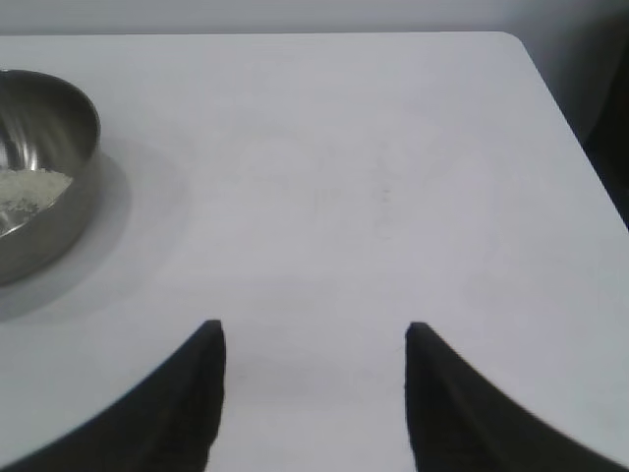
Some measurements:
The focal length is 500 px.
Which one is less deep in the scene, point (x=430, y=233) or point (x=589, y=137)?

point (x=430, y=233)

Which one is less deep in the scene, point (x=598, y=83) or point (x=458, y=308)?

point (x=458, y=308)

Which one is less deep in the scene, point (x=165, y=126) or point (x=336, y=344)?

point (x=336, y=344)

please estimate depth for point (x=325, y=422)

321 millimetres

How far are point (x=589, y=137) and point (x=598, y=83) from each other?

88 millimetres

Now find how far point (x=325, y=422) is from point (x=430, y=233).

183 millimetres

